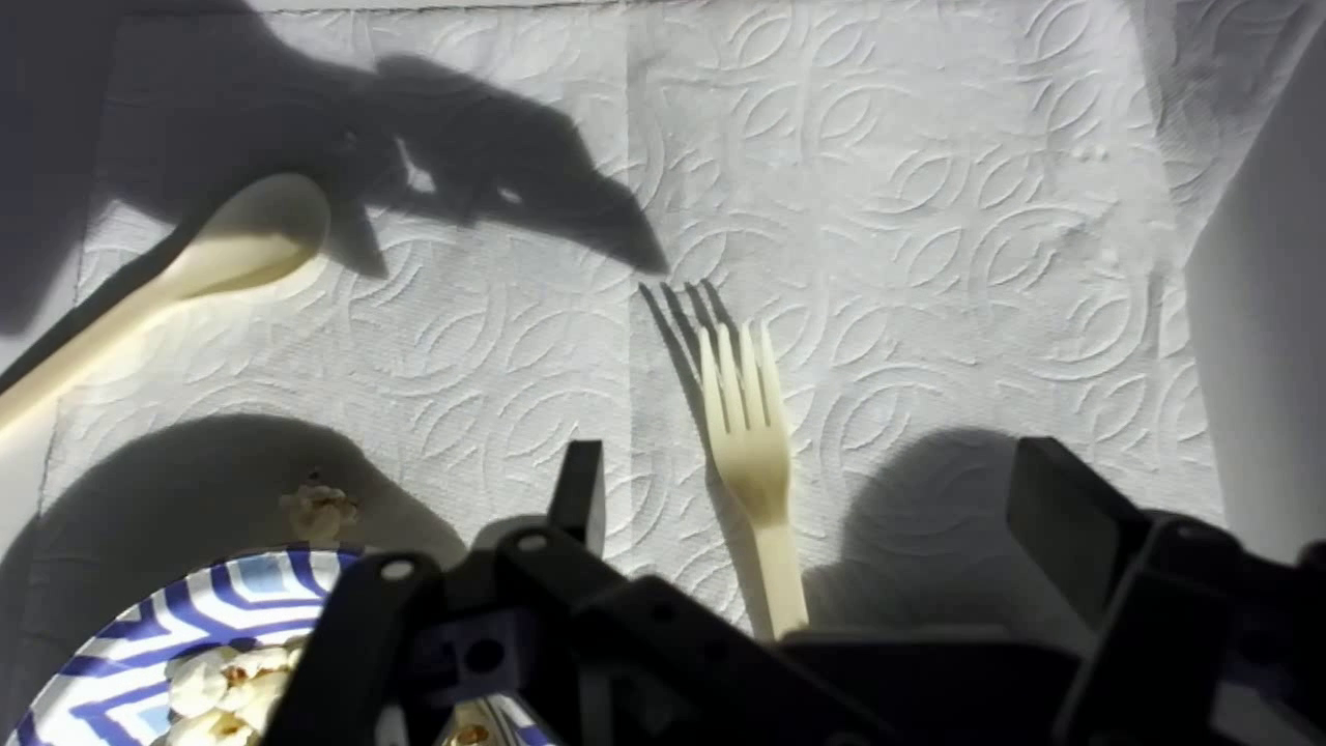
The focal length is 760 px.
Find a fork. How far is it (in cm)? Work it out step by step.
Position in the image: (743, 395)
Endpoints: (725, 485), (789, 475)
Size in pixels = sqrt((789 - 725)**2 + (485 - 475)**2) = 65 px
Physical size ~ 1.9 cm
Distance = focal length * physical size / size in pixels = 760 * 1.9 / 65 = 22.2 cm
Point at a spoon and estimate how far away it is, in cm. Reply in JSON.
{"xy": [260, 236], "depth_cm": 24.8}
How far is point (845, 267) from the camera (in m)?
0.24
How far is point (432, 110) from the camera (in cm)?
26.1
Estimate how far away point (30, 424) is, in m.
0.24
